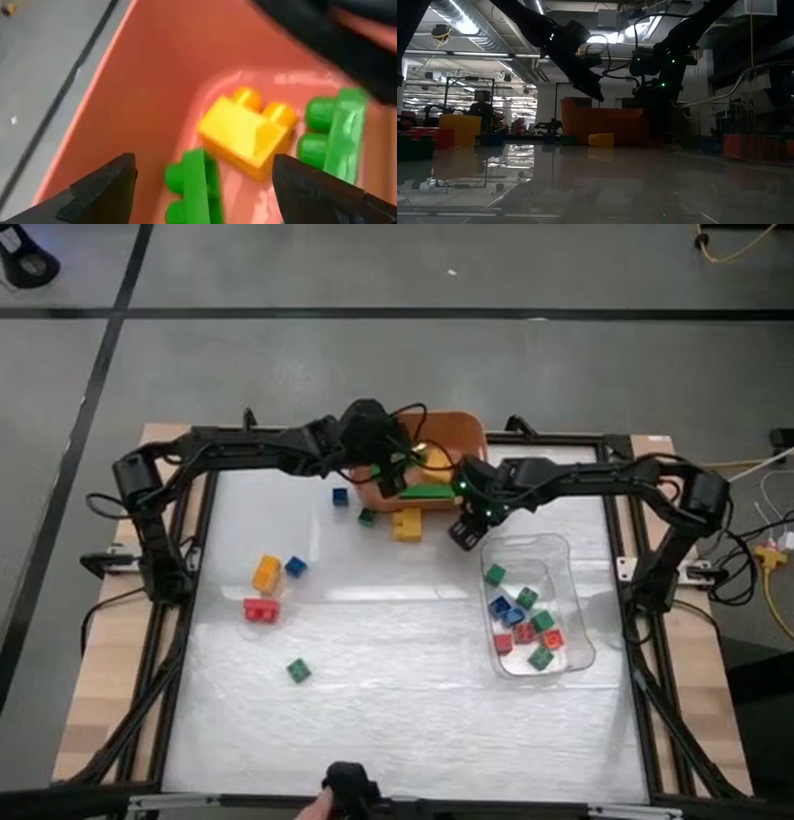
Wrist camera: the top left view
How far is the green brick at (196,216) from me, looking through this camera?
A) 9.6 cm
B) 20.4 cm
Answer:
B
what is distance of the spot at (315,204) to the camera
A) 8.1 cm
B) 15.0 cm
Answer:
A
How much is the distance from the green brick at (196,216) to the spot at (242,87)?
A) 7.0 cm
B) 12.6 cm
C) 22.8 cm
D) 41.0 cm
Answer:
B
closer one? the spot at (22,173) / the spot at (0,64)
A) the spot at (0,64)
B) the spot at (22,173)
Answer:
B
